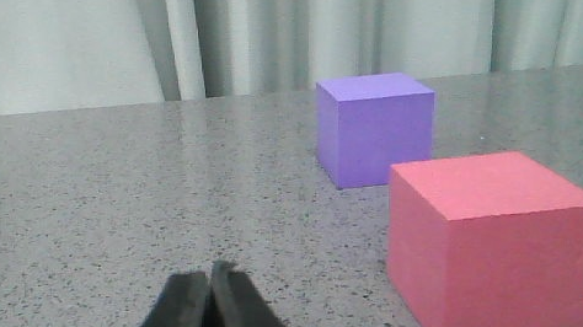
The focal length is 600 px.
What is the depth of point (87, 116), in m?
0.614
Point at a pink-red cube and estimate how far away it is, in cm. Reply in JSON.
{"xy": [493, 236], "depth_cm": 22.2}
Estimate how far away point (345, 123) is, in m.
0.379
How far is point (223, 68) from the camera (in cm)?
65.0
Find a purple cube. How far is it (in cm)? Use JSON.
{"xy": [373, 118], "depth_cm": 37.8}
